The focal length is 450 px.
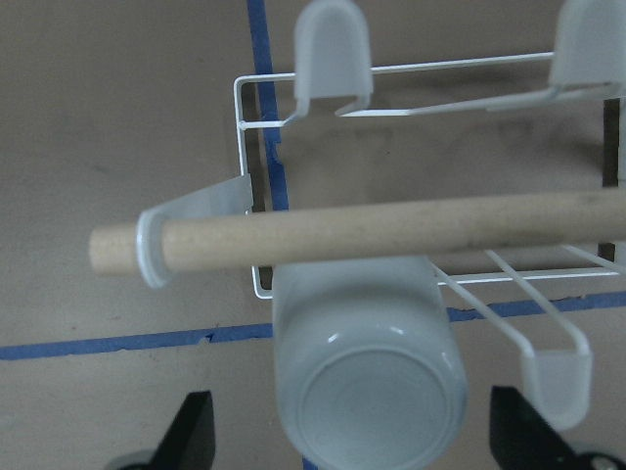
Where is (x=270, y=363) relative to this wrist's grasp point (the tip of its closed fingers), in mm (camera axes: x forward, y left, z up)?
(140, 43, -27)

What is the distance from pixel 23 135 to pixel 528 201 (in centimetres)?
29.0

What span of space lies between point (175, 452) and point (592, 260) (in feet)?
0.89

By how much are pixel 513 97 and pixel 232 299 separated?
0.21 metres

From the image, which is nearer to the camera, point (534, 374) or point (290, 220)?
point (290, 220)

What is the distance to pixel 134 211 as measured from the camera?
28.3cm

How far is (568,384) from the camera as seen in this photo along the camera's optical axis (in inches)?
5.22

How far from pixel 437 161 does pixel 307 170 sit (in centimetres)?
7.9

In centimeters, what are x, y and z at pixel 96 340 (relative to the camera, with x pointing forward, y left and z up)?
(29.9, 14.7, -7.2)

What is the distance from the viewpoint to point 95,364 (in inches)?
11.90

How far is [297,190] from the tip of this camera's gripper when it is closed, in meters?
0.15

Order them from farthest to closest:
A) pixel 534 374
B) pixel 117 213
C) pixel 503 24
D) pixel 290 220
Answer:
1. pixel 117 213
2. pixel 503 24
3. pixel 534 374
4. pixel 290 220

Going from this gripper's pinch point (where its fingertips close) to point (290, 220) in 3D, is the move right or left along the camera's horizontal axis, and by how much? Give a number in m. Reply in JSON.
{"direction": "left", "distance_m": 0.017}

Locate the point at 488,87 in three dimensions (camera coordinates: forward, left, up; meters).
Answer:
(0.266, -0.100, 0.085)

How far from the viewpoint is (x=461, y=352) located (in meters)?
0.30

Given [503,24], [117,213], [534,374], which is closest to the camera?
[534,374]

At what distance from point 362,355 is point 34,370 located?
0.28 meters

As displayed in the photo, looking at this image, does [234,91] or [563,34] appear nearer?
[563,34]

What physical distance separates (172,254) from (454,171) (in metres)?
0.21

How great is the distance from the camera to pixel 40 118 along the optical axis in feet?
0.90

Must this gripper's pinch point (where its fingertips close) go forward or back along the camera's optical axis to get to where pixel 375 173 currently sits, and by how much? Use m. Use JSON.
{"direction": "forward", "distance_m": 0.116}

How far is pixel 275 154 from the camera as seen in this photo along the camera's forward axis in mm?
274

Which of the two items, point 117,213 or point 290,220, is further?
point 117,213

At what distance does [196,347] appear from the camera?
11.76 inches

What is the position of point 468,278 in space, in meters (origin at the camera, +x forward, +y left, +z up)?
(0.285, -0.094, -0.029)

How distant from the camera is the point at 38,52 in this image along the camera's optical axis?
26.7 centimetres

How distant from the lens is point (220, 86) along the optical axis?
269 mm
